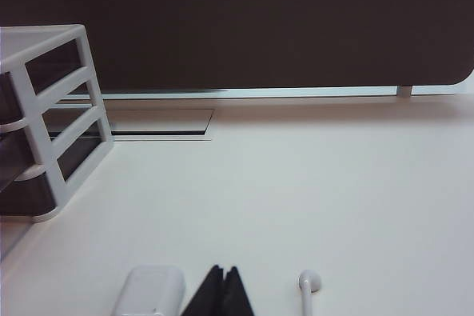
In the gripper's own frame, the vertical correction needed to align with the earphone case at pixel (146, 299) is 14.3cm down.
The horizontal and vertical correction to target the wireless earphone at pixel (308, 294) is 4.2cm right and 15.5cm down.
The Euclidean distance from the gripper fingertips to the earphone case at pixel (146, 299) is 18.5cm.
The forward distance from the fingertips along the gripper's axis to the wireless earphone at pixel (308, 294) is 10.9cm.
